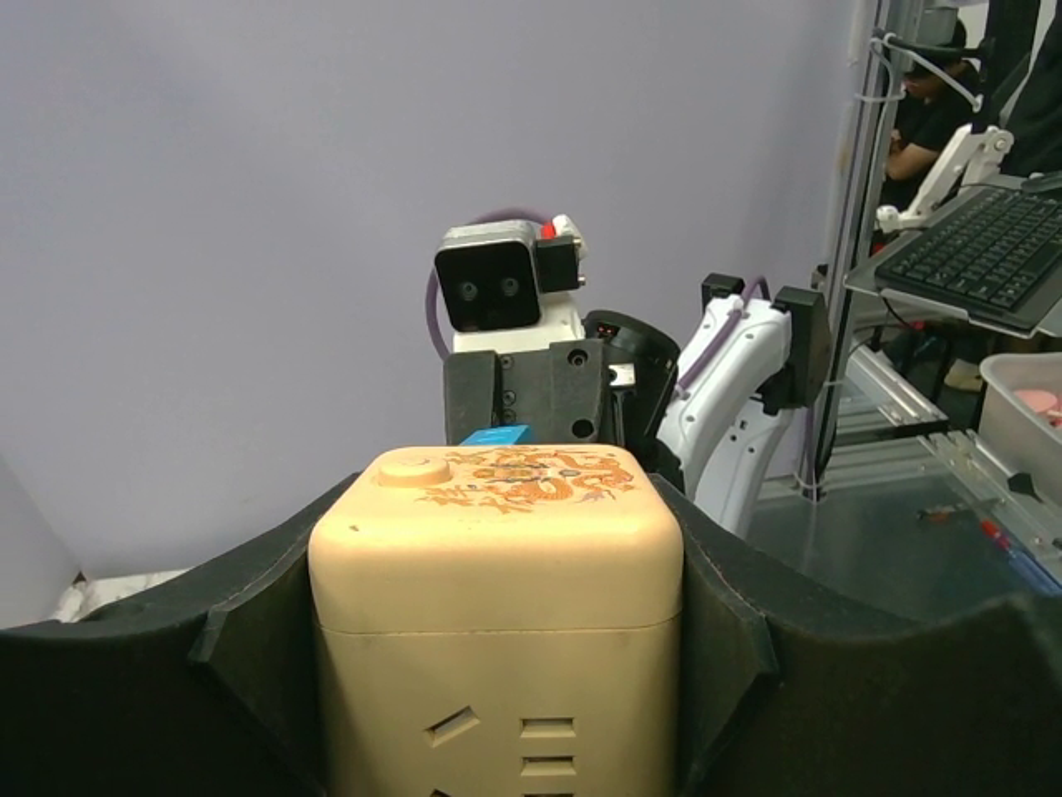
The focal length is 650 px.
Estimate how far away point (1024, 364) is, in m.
1.122
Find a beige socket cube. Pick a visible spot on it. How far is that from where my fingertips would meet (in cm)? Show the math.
Where the fingertips would meet: pixel (507, 489), depth ≈ 14.9 cm
Beige socket cube: pixel (500, 585), depth ≈ 9.0 cm
Ahead = object depth - fingertip depth = 9.0 - 14.9 = -5.9 cm
Right of the fingertips ≈ 0.2 cm
Down from the fingertips ≈ 0.6 cm
Distance = √(ahead² + right² + down²) = √((-5.9)² + 0.2² + 0.6²) = 5.9 cm
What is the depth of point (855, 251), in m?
0.718
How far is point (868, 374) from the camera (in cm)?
114.7
